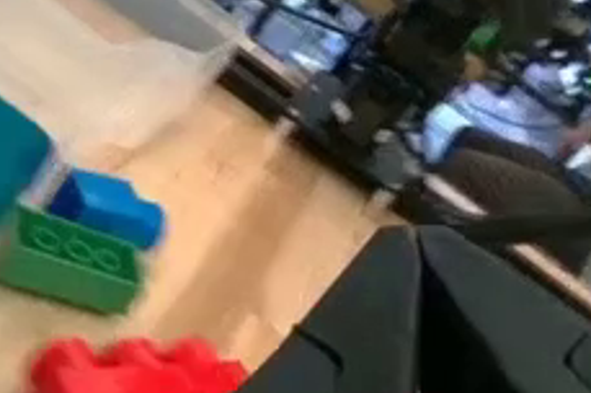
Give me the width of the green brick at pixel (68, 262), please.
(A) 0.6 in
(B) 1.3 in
(B) 1.3 in
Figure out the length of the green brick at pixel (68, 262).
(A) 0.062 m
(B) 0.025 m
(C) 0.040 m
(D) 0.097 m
(A) 0.062 m
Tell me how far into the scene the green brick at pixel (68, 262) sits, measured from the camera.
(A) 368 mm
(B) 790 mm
(A) 368 mm
